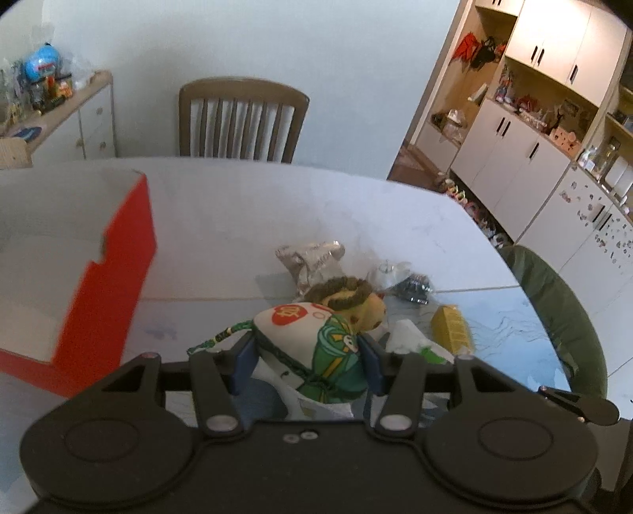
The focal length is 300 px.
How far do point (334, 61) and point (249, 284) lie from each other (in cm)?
100.3

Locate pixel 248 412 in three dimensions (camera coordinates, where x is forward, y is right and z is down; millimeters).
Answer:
(239, -55, 126)

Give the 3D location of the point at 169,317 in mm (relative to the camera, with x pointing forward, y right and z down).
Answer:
(281, -146, 47)

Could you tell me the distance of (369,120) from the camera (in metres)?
1.14

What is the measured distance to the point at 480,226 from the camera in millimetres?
2064

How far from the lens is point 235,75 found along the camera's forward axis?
877 mm

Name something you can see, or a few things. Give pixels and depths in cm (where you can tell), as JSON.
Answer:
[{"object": "green stuffed pouch", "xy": [317, 340], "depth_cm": 13.1}, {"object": "red box", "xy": [107, 277], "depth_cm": 19.9}, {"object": "blue globe", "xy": [44, 61]}, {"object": "worktop", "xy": [257, 206], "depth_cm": 42.9}]

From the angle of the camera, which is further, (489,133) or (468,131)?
(468,131)

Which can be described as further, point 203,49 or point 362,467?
point 203,49

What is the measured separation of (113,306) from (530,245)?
224.2 centimetres

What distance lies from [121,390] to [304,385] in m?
0.08

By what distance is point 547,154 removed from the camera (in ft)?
4.63

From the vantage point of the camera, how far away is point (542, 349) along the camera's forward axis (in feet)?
1.26

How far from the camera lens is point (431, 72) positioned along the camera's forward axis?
985 mm

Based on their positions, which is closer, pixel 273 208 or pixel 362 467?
pixel 362 467

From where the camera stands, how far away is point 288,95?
0.86 m

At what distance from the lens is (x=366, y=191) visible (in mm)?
535

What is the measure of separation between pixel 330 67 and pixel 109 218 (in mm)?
1005
